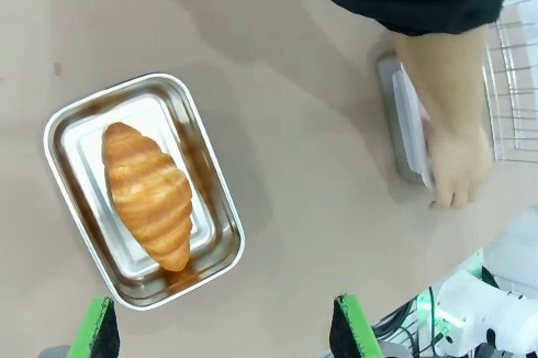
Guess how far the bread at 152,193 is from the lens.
Around 32.9 centimetres.
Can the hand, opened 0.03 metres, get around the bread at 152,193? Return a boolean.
false
